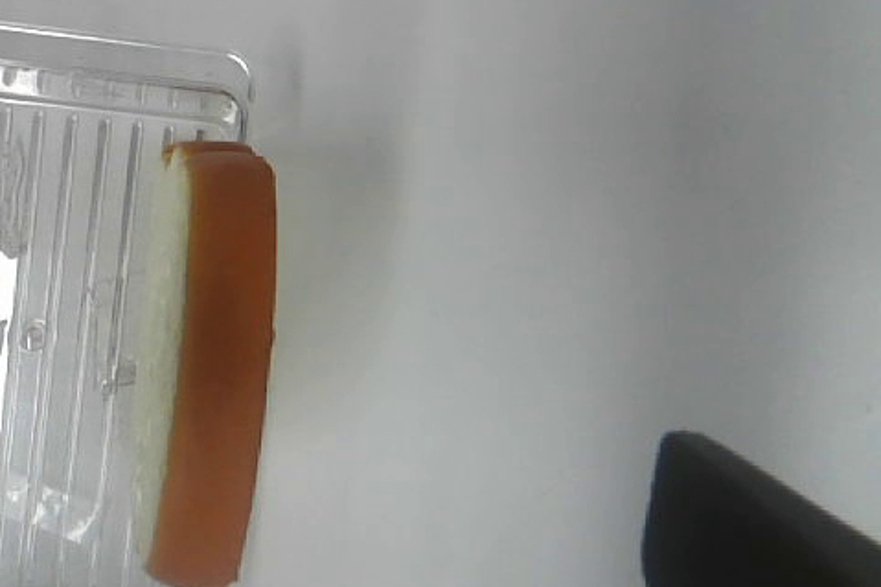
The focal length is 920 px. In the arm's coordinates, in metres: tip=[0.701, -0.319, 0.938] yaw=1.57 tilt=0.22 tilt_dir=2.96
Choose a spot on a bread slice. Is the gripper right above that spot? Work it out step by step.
Bread slice: pixel (210, 234)
Spot straight below the gripper: (288, 362)
Error right in the image ≈ -0.015 m
Error up in the image ≈ 0.025 m
Image right, in the arm's axes = (cos(yaw), sin(yaw)) = (cos(1.57), sin(1.57)) = (0.001, 1.000)
Image up, in the arm's axes = (-sin(yaw), cos(yaw)) = (-1.000, 0.001)
Move = error right * image right + error up * image up = -0.015 * (0.001, 1.000) + 0.025 * (-1.000, 0.001) = (-0.025, -0.015) m
Target = tip + move = (0.701, -0.319) + (-0.025, -0.015) = (0.676, -0.334) m
Length of the move = sqrt((-0.025)^2 + (-0.015)^2) = 0.029 m
Lined up (within 0.02 m)? 0.029 >= 0.02, so no
